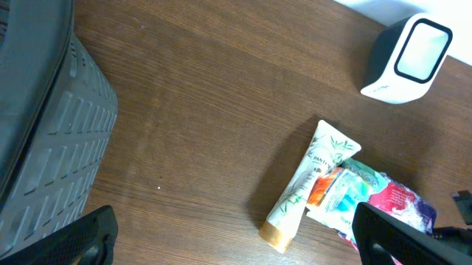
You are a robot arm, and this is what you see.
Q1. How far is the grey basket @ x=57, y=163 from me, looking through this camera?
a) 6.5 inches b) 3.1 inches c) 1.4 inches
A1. a

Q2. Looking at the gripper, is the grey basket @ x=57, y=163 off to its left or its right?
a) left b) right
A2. a

